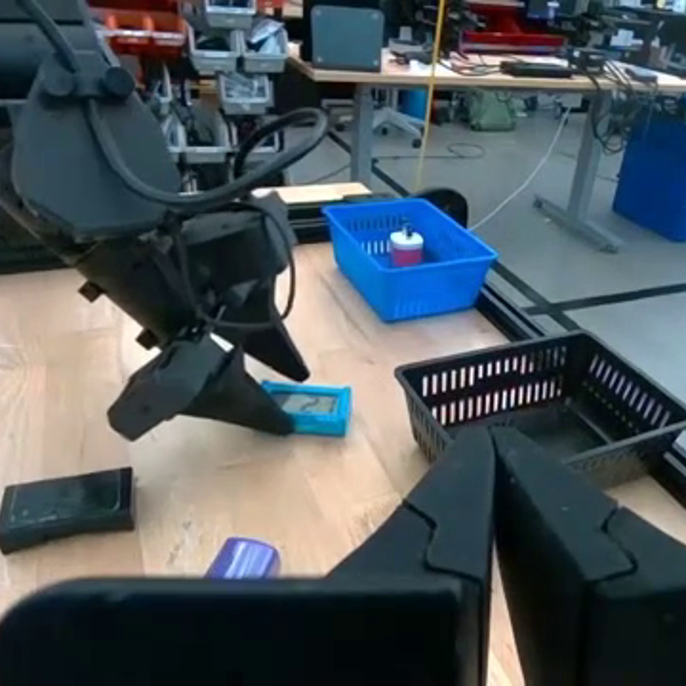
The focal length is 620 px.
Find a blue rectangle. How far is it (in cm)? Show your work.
Position in the image: (307, 406)
Endpoints: (304, 433), (307, 383)
Size in pixels = √((307 − 304)² + (433 − 383)²) = 50 px
Actual size ≈ 3.5 cm
Depth = focal length × actual size ÷ size in pixels = 620 × 3.5 ÷ 50 = 43.4 cm
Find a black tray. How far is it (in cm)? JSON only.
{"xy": [549, 397], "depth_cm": 44.4}
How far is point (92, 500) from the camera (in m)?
0.318
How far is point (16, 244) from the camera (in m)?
0.554
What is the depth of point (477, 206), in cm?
322.5
